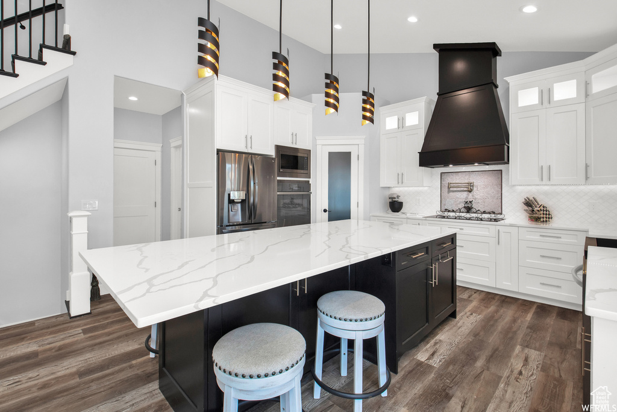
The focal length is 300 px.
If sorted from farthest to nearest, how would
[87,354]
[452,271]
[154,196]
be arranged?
[154,196] → [452,271] → [87,354]

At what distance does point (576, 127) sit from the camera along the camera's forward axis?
127 inches

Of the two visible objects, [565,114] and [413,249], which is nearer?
[413,249]

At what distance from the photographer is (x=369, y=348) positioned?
2.20 m

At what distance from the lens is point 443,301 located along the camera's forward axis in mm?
2660

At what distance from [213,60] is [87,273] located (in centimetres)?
255

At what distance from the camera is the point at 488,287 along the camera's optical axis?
12.3 feet

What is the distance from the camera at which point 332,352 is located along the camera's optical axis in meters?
2.16

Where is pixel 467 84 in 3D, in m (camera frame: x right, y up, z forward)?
(2.10, 1.60, 3.91)

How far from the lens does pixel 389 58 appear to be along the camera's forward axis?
16.4ft

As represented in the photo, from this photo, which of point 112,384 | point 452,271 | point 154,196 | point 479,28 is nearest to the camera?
point 112,384

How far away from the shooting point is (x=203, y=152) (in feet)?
11.6

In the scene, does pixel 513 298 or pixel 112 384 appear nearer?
pixel 112 384

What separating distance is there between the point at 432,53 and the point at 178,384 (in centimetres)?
522

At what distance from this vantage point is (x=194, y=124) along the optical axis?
12.2ft

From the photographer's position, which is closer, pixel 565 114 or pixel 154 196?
pixel 565 114

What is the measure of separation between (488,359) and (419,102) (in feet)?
11.4

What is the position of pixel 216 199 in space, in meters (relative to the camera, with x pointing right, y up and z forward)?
(-1.04, 0.07, 3.34)

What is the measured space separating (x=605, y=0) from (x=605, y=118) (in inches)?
41.7

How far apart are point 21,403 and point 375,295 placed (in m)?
2.25

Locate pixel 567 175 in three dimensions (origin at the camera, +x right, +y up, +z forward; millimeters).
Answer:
(2871, 340, 3281)

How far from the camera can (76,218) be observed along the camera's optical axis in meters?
2.84

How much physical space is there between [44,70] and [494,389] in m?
4.41
